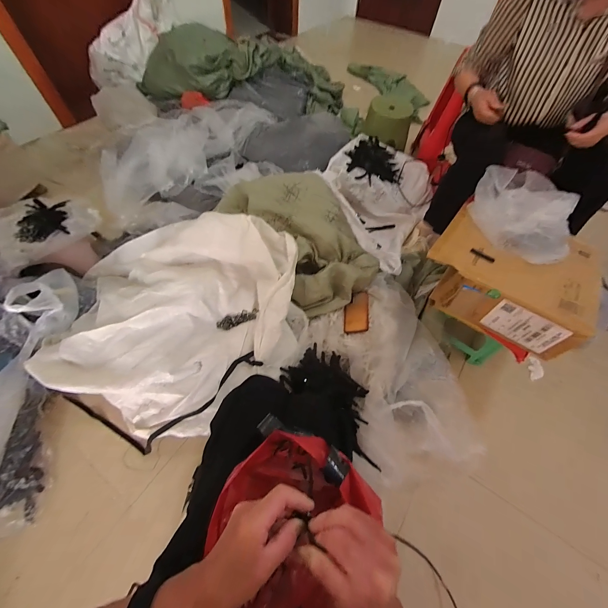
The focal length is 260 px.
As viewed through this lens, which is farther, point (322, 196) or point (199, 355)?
point (322, 196)

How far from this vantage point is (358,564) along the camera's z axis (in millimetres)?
213

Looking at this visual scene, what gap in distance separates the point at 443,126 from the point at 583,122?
705 millimetres

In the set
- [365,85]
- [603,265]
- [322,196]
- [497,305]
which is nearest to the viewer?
[497,305]

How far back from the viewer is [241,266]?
0.823m

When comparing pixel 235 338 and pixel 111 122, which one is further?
pixel 111 122

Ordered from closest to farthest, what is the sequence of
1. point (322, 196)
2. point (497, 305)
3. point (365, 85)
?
1. point (497, 305)
2. point (322, 196)
3. point (365, 85)

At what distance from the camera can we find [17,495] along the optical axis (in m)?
0.657

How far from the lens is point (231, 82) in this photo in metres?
1.628

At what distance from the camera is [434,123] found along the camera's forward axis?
4.503 ft

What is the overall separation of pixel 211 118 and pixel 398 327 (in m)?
1.360

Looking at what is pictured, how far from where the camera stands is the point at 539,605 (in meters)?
0.686

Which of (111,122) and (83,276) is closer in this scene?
(83,276)

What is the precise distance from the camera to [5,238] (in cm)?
82.8

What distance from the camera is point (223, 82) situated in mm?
1624

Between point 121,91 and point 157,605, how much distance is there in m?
1.760

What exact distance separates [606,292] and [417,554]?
1.213 m

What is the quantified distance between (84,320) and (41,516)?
1.703ft

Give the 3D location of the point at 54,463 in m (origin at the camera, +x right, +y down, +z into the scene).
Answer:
(-0.678, 0.433, 0.718)

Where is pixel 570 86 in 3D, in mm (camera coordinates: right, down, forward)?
(827, -675, 821)

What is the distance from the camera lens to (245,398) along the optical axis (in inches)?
20.07

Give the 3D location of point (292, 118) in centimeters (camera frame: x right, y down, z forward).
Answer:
(-6.7, -106.3, 151.1)

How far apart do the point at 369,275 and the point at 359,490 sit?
0.610 metres
